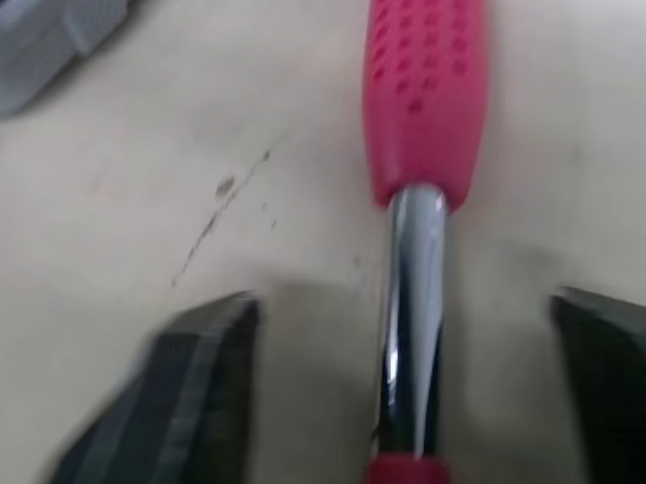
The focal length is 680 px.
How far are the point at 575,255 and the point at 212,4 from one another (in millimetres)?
88

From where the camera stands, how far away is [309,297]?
107 mm

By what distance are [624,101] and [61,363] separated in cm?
10.6

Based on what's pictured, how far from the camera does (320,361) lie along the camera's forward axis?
10.1 centimetres

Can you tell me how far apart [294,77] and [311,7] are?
18mm

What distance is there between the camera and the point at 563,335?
0.10m

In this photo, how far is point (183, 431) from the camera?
6.3 cm

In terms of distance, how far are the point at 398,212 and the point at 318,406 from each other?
0.03m

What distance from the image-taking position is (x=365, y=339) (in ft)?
0.34

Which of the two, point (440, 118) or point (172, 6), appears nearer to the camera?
point (440, 118)

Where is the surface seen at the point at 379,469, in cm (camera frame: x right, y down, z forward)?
(0.7, 3.1, 9.0)

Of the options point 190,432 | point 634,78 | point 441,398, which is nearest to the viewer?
point 190,432

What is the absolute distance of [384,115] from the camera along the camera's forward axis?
11.5 cm

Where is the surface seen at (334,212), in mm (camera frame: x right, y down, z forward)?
(2, -5, 115)

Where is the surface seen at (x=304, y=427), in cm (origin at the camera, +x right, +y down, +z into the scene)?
(-0.3, 2.6, 9.5)

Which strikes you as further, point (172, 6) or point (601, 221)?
point (172, 6)

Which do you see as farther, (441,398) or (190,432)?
(441,398)

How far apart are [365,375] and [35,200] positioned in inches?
2.66

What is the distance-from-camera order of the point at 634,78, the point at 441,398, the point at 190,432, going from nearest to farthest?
the point at 190,432, the point at 441,398, the point at 634,78

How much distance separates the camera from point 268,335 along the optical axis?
10.5cm

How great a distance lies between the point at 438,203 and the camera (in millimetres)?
108

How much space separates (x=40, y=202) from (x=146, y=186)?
0.02 meters

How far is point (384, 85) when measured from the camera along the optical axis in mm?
119
